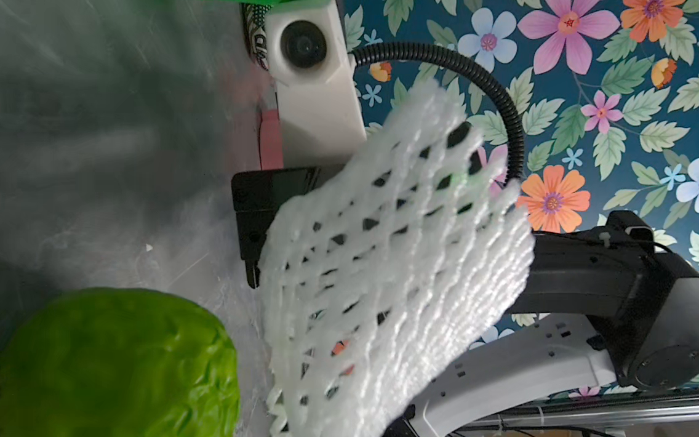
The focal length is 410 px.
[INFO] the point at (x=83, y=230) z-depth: 165 mm.
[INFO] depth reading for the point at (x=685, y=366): 347 mm.
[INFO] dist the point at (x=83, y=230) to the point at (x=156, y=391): 90 mm.
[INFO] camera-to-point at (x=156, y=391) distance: 107 mm.
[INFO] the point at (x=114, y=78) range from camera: 203 mm.
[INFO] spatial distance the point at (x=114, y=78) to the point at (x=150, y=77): 39 mm.
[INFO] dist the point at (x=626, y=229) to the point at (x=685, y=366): 121 mm.
